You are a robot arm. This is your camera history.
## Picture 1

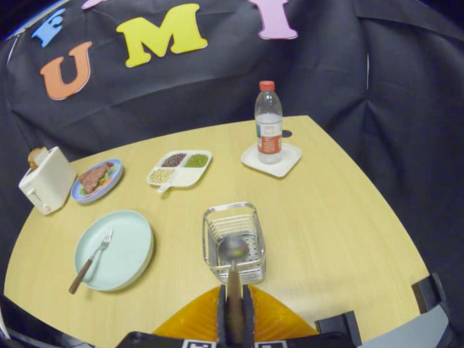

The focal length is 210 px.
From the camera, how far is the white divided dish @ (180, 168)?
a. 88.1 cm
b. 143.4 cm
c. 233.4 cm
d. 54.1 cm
d.
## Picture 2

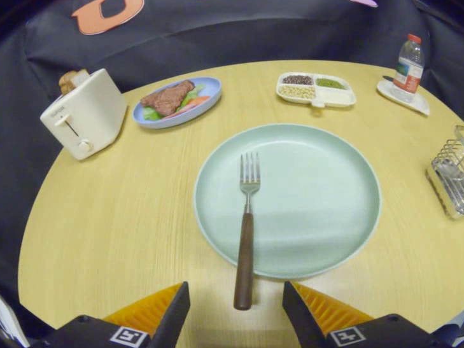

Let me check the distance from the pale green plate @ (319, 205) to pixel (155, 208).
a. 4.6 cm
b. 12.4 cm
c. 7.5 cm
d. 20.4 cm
d.
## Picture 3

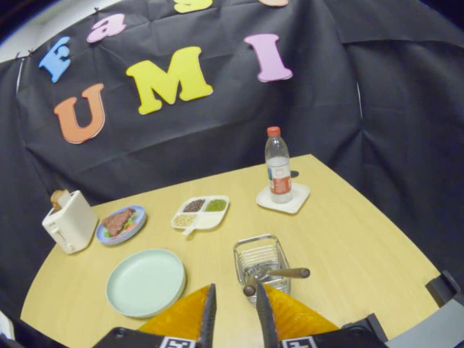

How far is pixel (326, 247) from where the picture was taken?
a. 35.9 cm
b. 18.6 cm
a.
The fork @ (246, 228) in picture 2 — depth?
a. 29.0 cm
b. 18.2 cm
b.
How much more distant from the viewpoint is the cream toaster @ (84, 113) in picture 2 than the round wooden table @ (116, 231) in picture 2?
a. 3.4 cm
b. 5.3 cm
b.
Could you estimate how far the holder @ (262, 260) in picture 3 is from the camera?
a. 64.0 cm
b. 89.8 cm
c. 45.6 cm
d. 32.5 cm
d.
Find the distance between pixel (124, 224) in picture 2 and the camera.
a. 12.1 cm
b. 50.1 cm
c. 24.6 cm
c.
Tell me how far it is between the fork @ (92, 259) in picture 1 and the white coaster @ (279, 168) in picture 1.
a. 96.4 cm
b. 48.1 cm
b.
